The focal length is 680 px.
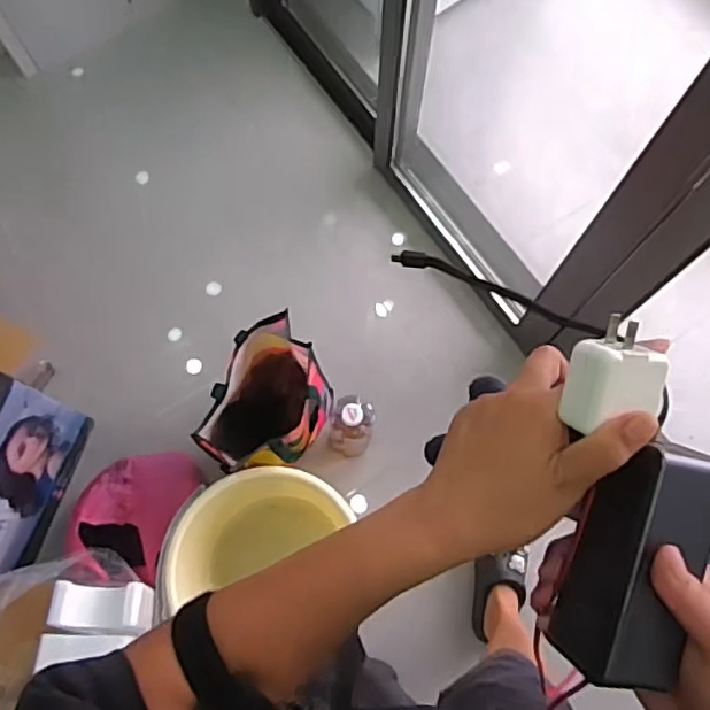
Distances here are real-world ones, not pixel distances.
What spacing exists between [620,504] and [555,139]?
1.711 metres

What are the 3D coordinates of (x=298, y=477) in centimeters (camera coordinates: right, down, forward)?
(-11.1, 23.9, 132.8)

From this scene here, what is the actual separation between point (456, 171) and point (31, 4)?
1151 millimetres

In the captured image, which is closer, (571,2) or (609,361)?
(609,361)

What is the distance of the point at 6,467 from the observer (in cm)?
125.3

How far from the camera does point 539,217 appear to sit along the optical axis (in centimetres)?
178.9

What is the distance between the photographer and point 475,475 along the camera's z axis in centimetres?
38.0

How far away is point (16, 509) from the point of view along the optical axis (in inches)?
52.46

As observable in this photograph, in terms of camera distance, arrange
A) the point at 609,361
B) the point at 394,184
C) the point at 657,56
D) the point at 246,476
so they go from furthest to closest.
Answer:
the point at 657,56
the point at 394,184
the point at 246,476
the point at 609,361

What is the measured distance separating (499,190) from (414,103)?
39.0cm

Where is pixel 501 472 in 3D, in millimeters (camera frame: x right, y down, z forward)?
(80, 64, 373)

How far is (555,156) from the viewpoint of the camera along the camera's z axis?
73.79 inches

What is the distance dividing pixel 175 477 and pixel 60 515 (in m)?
0.331

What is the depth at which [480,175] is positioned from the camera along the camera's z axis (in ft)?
5.879

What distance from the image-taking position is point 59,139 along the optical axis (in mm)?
1859

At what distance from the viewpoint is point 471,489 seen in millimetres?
375

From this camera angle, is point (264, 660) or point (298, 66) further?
point (298, 66)

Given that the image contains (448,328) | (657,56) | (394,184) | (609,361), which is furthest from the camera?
(657,56)

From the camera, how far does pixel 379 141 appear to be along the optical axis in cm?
167.1

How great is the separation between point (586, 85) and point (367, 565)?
191.8cm

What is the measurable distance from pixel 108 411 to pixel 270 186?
2.392ft

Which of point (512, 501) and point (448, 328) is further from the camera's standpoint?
point (448, 328)

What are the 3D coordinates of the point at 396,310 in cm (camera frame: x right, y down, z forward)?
(9.7, -10.3, 158.1)
